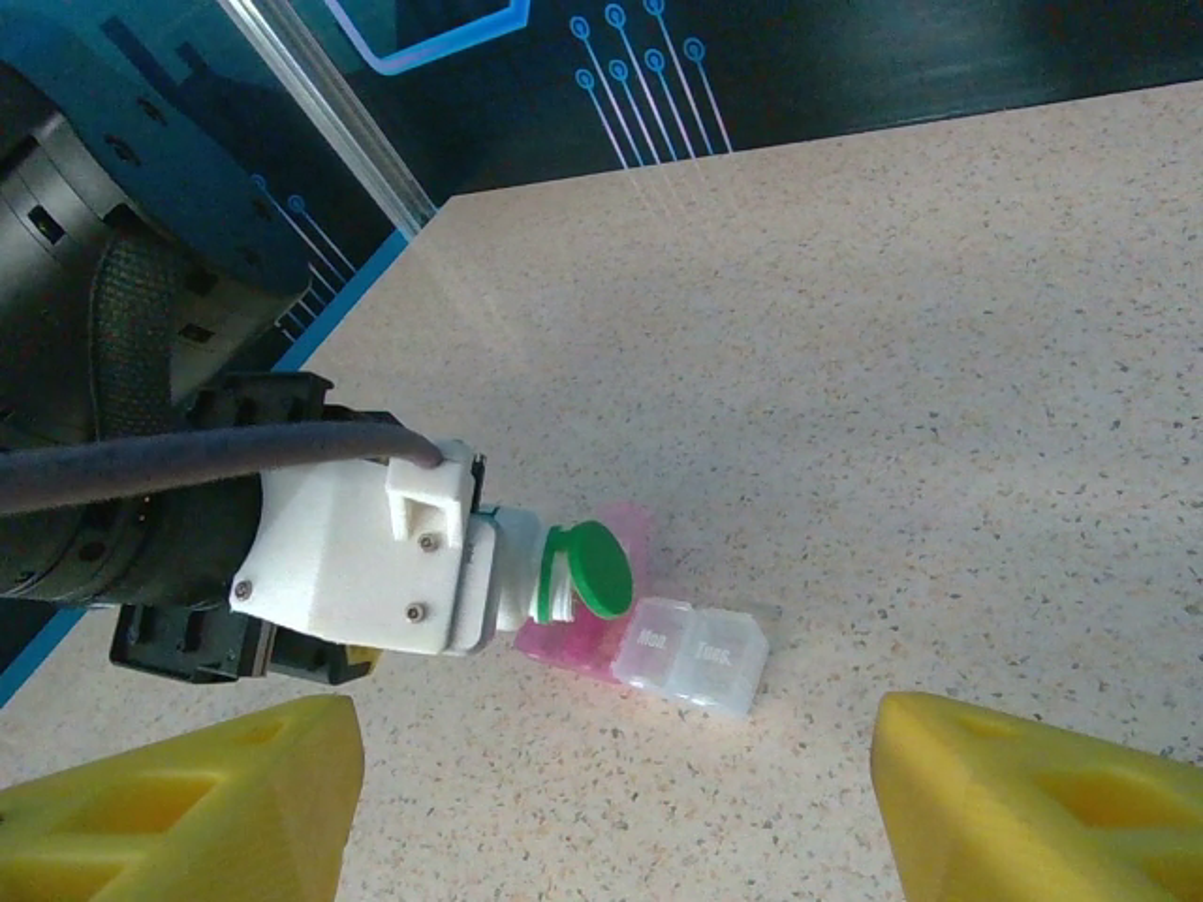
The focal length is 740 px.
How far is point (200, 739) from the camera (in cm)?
7.7
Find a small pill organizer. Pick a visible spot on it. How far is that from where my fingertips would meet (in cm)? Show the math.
Where the fingertips would meet: pixel (615, 731), depth ≈ 9.3 cm
Small pill organizer: pixel (692, 656), depth ≈ 30.1 cm
Ahead = object depth - fingertip depth = 30.1 - 9.3 = 20.8 cm
Right of the fingertips ≈ 3.5 cm
Down from the fingertips ≈ 4.7 cm
Total distance = √(ahead² + right² + down²) = √(20.8² + 3.5² + 4.7²) = 21.6 cm
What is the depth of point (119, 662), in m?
0.239
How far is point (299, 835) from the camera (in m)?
0.077
